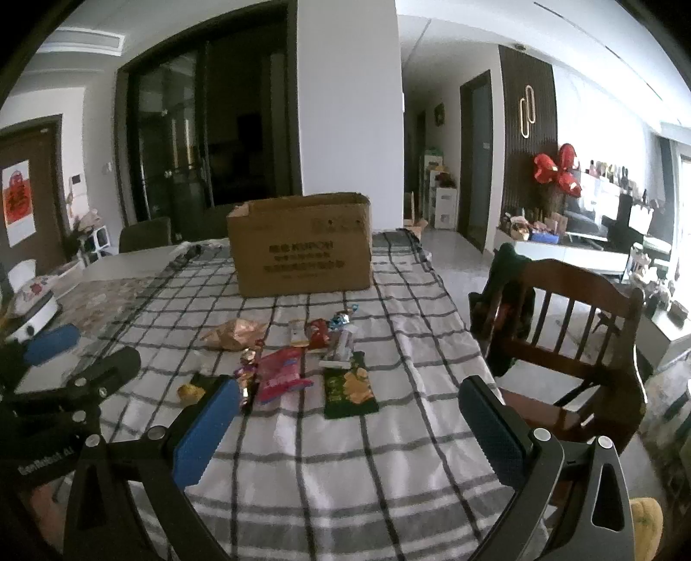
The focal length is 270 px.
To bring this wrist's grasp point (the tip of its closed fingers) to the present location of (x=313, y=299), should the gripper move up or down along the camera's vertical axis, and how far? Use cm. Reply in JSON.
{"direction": "up", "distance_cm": 3.3}

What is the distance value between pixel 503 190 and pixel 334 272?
237.6cm

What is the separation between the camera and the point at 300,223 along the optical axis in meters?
0.389

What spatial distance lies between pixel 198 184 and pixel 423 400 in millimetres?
1934

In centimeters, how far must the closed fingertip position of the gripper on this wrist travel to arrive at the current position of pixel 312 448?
12.9

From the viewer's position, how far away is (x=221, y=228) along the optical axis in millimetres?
872

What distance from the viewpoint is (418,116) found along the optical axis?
3.622 metres

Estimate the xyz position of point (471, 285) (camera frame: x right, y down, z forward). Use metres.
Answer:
(0.988, -0.101, 2.011)

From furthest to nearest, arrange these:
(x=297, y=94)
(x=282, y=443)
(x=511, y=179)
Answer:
1. (x=511, y=179)
2. (x=297, y=94)
3. (x=282, y=443)

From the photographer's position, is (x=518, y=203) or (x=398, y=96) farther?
(x=518, y=203)

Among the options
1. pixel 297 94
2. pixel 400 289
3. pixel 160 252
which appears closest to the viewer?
pixel 400 289

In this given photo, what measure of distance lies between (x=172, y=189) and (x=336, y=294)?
1872 millimetres

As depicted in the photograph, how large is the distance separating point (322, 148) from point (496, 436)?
1.555 meters

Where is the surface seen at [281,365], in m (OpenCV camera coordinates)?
(-0.072, 0.072, 0.270)

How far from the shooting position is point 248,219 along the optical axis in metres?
0.376

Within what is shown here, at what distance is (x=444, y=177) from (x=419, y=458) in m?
3.889

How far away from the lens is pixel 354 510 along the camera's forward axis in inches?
6.06

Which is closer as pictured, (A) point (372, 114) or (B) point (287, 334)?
(B) point (287, 334)

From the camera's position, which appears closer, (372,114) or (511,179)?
(372,114)

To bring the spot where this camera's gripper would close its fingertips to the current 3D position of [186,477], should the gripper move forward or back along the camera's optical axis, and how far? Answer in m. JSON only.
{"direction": "back", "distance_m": 0.074}

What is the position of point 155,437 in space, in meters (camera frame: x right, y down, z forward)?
(-0.060, 0.043, 0.057)

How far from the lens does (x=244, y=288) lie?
1.429 ft

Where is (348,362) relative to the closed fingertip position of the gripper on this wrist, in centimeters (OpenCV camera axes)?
(-0.2, 3.1, 14.0)

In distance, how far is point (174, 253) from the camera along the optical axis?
751 mm

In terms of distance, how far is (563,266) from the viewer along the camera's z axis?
38.5 centimetres

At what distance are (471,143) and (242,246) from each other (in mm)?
3480

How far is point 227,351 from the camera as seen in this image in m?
0.324
